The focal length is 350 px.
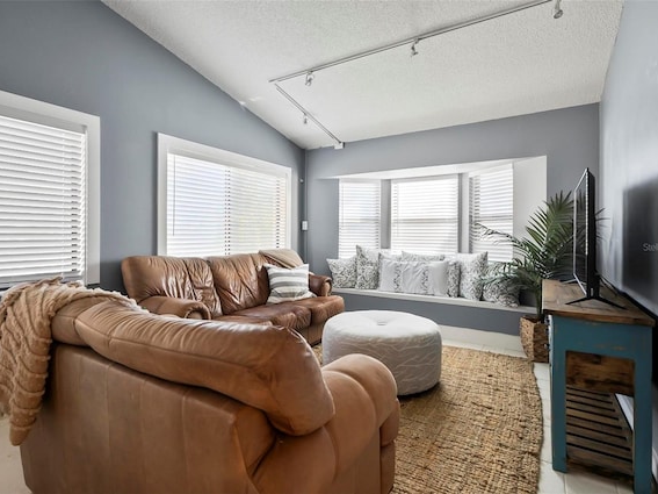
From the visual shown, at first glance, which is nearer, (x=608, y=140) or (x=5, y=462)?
(x=5, y=462)

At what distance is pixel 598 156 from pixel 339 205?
2991mm

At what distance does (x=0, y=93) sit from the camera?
222 centimetres

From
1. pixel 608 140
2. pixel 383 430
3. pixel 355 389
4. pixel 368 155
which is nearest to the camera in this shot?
pixel 355 389

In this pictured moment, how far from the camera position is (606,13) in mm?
2492

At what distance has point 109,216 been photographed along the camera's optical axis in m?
2.88

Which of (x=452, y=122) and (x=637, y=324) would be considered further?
(x=452, y=122)

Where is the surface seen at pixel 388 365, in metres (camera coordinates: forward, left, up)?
(2.43, -0.40, -0.82)

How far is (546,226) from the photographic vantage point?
3.50 metres

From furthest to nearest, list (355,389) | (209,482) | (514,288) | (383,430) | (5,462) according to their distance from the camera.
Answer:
(514,288) > (5,462) > (383,430) > (355,389) > (209,482)

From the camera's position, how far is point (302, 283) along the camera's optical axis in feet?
12.9

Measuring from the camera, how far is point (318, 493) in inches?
34.4

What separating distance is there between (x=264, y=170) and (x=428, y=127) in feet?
6.96

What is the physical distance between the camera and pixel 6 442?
6.43ft

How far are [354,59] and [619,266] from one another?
2.64m

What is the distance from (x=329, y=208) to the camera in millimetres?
5228

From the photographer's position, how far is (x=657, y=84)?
171 centimetres

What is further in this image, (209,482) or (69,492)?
(69,492)

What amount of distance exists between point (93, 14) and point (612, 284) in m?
4.57

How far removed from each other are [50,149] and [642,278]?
153 inches

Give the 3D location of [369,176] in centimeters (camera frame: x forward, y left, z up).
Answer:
(495, -56, 100)

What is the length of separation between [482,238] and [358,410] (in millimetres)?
3838

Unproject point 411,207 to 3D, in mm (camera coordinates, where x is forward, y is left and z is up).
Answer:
(4977, -1150, 557)
